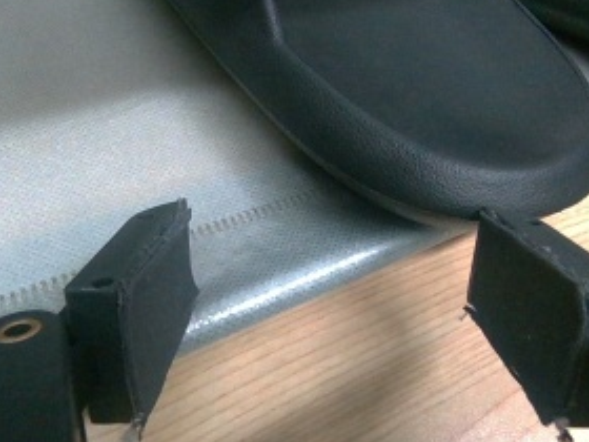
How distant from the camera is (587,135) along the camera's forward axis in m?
0.120

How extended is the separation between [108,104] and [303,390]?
0.102 m

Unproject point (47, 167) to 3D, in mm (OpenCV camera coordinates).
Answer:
(-68, -15, 125)

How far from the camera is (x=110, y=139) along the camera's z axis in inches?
5.25

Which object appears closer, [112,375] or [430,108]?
[112,375]

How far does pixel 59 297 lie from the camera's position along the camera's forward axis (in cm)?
10.6

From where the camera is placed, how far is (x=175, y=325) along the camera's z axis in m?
0.082

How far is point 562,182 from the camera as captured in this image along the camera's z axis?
103 mm

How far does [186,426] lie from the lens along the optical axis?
0.098 meters

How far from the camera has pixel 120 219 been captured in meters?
0.119

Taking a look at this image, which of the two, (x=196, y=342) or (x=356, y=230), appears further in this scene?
(x=356, y=230)

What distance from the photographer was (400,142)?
10.8 cm

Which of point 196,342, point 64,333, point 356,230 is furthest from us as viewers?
point 356,230

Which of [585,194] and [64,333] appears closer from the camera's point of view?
[64,333]

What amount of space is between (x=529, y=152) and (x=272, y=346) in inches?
3.11

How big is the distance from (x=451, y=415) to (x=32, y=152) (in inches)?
5.10

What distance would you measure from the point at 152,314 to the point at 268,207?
60 millimetres

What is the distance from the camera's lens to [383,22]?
135 millimetres

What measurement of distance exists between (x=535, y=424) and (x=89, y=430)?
100 mm

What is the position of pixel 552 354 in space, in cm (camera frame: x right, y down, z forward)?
(4.1, 2.1, 7.3)

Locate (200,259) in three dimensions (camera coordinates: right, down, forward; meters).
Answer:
(-0.024, 0.010, 0.116)

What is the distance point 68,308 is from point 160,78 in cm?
10.4

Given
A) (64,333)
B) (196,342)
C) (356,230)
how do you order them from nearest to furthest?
(64,333) < (196,342) < (356,230)
